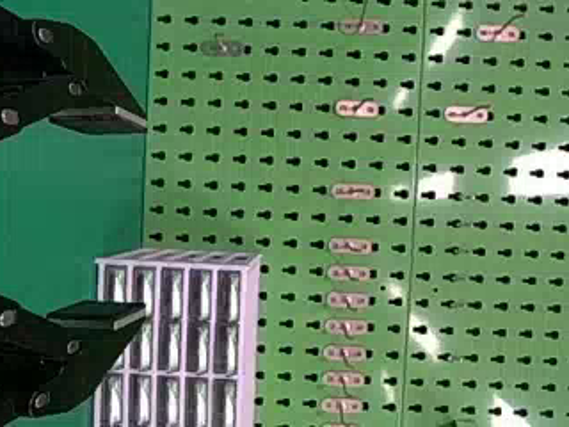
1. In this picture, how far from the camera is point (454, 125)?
Close to 68.1 centimetres.
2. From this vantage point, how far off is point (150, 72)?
Approximately 71.4 centimetres.
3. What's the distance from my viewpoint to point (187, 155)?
73.1 centimetres, roughly.
